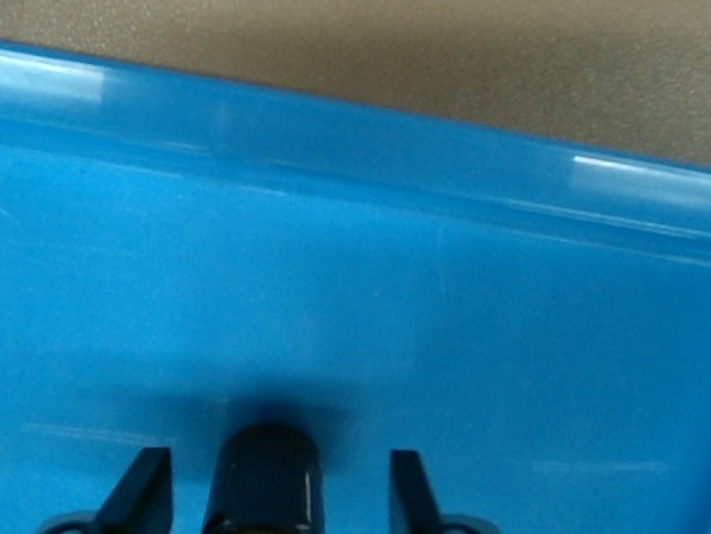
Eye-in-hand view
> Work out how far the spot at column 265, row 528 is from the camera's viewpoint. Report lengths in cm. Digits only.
13
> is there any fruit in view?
no, there's no fruit in view.
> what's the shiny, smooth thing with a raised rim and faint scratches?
a blue plastic tray or bin
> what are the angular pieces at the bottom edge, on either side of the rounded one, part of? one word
gripper
